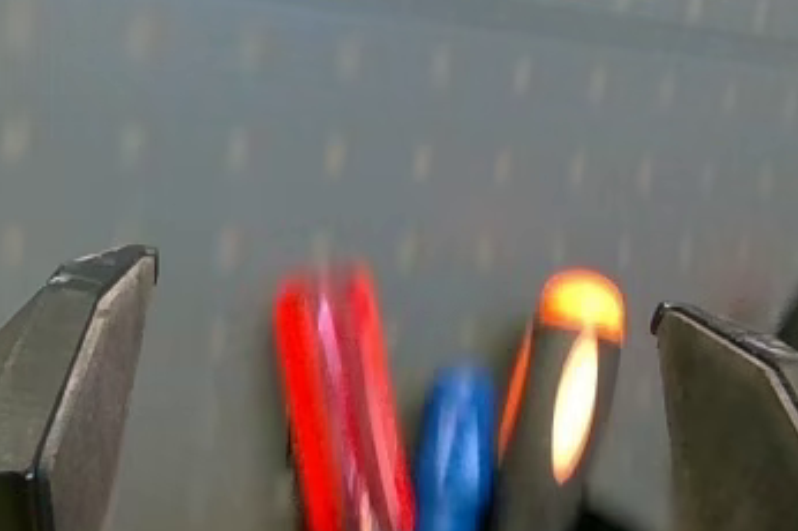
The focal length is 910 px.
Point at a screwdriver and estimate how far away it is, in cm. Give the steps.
Pixel: (448, 476)
Endpoints: (415, 489), (489, 492)
Size in pixels = √((489 - 415)² + (492 - 489)²) = 74 px
Actual size ≈ 1.9 cm
Distance from the camera = focal length · actual size / size in pixels = 910 · 1.9 / 74 = 23.4 cm
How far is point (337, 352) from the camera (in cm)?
22.1
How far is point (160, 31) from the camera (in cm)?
20.0
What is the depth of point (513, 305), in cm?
26.2
